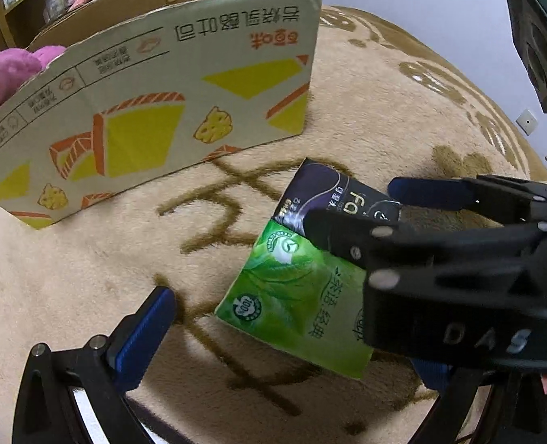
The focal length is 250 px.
Give an estimate of the distance between the green tissue pack at x=296, y=299 and the cardboard box at x=143, y=122. Report lengths in inches. Roughly is fine.
Answer:
About 5 in.
What's the depth to the cardboard box at x=143, y=122 (inches)? Roughly is fine.
Answer:
4 in.
Distance of pixel x=367, y=374 from camera < 2 in?
Answer:
No.
the depth at pixel x=449, y=142 (inches)? Roughly is fine.
Answer:
Roughly 7 in from the viewpoint.
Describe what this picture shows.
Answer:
A black gripper with blue-padded tips is over a green and dark blue packet lying on a beige patterned cloth, next to an open printed cardboard box with something purple in it.
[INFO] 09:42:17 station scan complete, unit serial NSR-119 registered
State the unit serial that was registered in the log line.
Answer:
The registered unit serial is NSR-119.
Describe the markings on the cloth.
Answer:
The cloth has brown line patterns on a beige background.
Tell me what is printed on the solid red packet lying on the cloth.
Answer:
The packet on the cloth isn't red; it is green and dark blue, with white printing on it.
